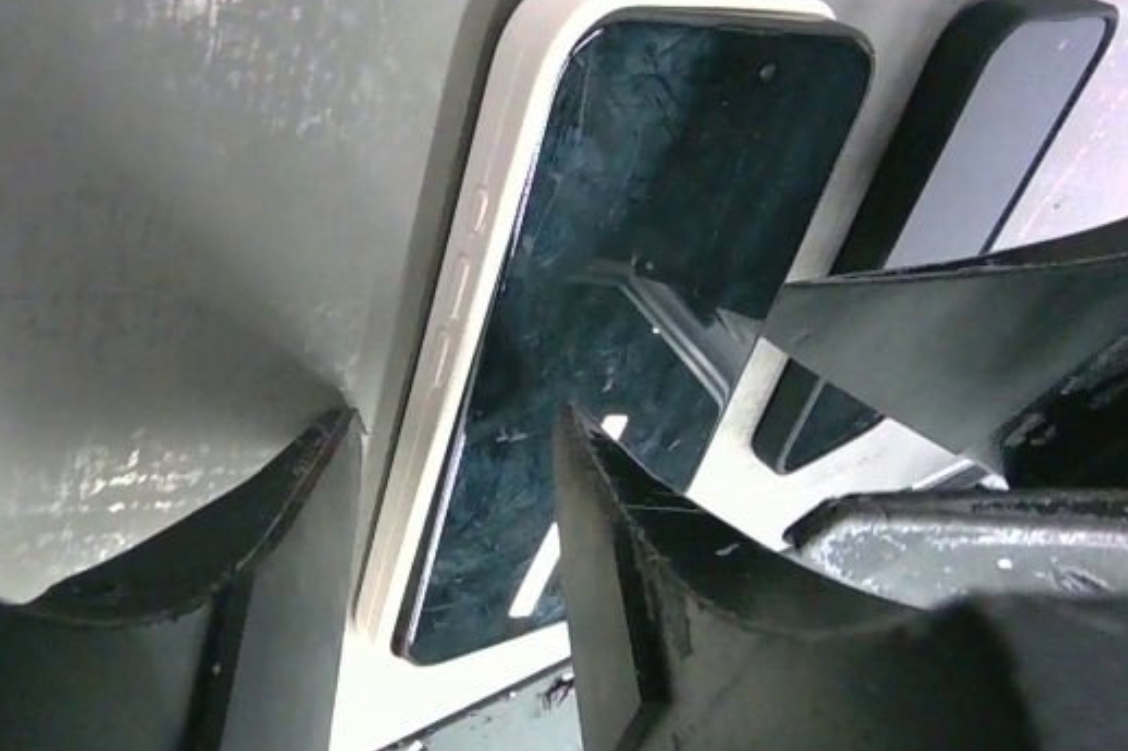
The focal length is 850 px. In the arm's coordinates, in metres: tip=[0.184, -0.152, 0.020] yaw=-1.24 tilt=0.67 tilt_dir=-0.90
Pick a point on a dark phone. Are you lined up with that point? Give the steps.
Dark phone: at (1004, 77)
Where the gripper would land if it went straight down: (452, 428)
Offset right in the picture ≈ 0.164 m
Offset up in the picture ≈ 0.025 m
Picture right, in the arm's axes = (cos(yaw), sin(yaw)) = (cos(-1.24), sin(-1.24)) = (0.325, -0.946)
Picture up, in the arm's axes = (-sin(yaw), cos(yaw)) = (0.946, 0.325)
Move = offset right * picture right + offset up * picture up = 0.164 * (0.325, -0.946) + 0.025 * (0.946, 0.325) = (0.077, -0.147) m
New position = tip + move = (0.184, -0.152) + (0.077, -0.147) = (0.261, -0.299) m
Distance to move = sqrt(0.077^2 + (-0.147)^2) = 0.166 m
Lined up (within 0.02 m)? 0.166 >= 0.02, so no
